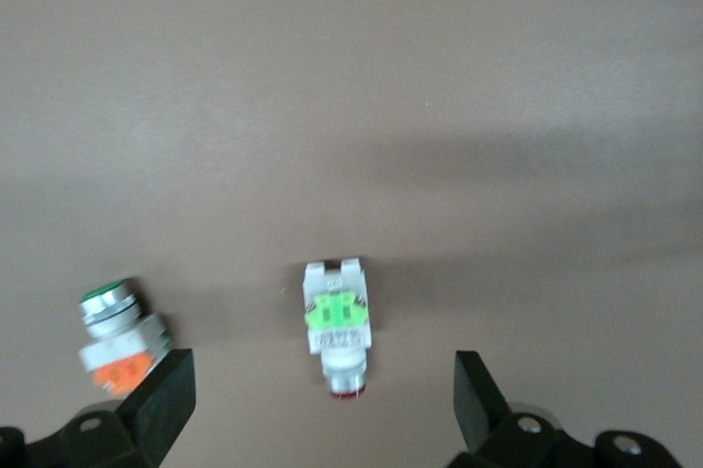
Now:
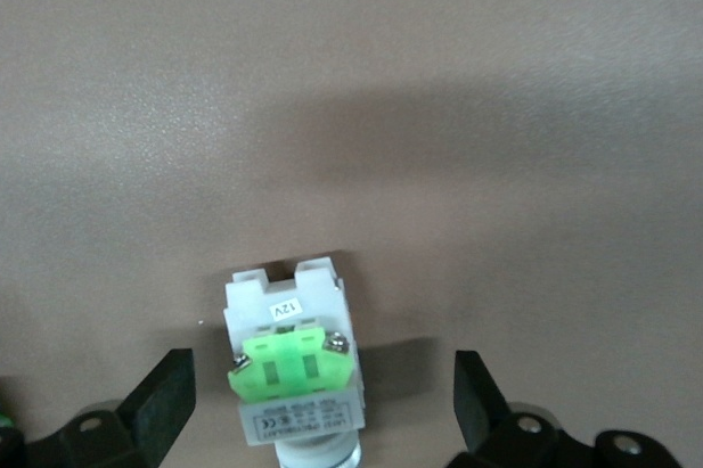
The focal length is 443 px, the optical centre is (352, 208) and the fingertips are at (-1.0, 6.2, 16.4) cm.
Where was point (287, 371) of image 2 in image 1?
[334, 314]
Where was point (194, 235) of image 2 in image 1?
[283, 238]
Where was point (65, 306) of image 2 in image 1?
[206, 278]
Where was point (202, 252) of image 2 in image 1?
[288, 251]
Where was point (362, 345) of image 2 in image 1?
[371, 308]
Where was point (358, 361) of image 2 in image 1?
[368, 314]
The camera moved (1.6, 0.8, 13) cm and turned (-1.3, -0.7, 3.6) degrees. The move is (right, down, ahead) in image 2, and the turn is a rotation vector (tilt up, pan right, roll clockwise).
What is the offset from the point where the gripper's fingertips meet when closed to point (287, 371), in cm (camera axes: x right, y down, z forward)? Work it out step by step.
Match in image 1: (334, 314)
Lens distortion: small
Without the rotation = (334, 314) rotated by (1.3, 0.7, -3.6) degrees = (346, 304)
Parallax in y = 304 - 371 = -67 px
Pixels from centre = 304 - 208 = 96 px
Depth = (focal length * move down - pixels from centre * move ahead) / parallax = (443 * 0.8 - 96 * 13) / (-67) = (354.4 - 1248) / (-67) = -893.6 / (-67) = 13.3 cm
Right of the camera = (x - centre x) * depth / focal length = (287 - 352) * 13.3 / 443 = -2.0 cm
Down from the camera = (y - centre y) * depth / focal length = (371 - 208) * 13.3 / 443 = 4.9 cm
From the fingertips = (right, down, depth) - fingertips = (-2.0, 4.9, 13.3) - (-1.0, 6.2, 16.4) = (-1.0, -1.3, -3.1) cm
Between the fingers? maybe
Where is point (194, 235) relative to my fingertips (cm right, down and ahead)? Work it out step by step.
Match in image 1: (283, 238)
Lens distortion: small
Without the rotation = (283, 238) rotated by (1.3, 0.7, -3.6) degrees = (290, 232)
Parallax in x = 290 - 194 = 96 px
Pixels from centre = 290 - 352 = -62 px
Depth = (focal length * move right - pixels from centre * move ahead) / parallax = (443 * 1.6 - (-62) * 13) / 96 = (708.8 - (-806)) / 96 = 1514.8 / 96 = 15.8 cm
Right of the camera = (x - centre x) * depth / focal length = (194 - 352) * 15.8 / 443 = -5.6 cm
Down from the camera = (y - centre y) * depth / focal length = (235 - 208) * 15.8 / 443 = 1.0 cm
From the fingertips = (right, down, depth) - fingertips = (-5.6, 1.0, 15.8) - (-1.0, 6.2, 16.4) = (-4.6, -5.2, -0.6) cm
Between the fingers? no
